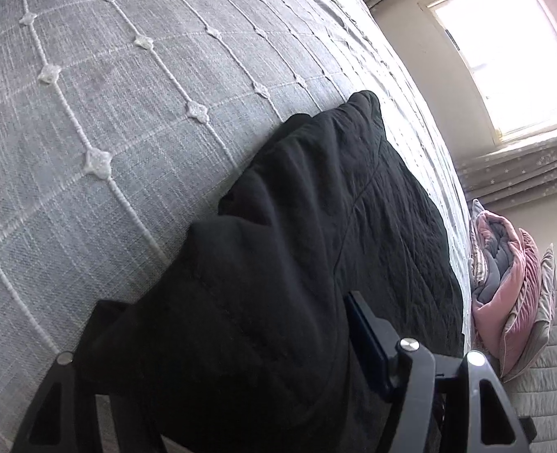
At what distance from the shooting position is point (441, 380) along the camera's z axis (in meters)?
0.063

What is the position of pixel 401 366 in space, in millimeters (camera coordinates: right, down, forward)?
(41, 45, 66)

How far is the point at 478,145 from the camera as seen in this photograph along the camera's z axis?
1.719 metres

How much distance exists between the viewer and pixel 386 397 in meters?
0.060

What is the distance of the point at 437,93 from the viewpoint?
1.700m

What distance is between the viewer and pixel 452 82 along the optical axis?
1.568m

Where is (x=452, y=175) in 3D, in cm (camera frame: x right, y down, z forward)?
(79.5, -23.5, 94.6)

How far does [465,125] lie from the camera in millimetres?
1705

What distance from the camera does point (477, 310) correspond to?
28.61 inches

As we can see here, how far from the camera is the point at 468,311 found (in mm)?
645

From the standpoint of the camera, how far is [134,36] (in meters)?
0.101

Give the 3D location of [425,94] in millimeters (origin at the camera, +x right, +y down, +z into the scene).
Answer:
(1330, -1195, 1770)

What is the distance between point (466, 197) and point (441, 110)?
0.843 meters
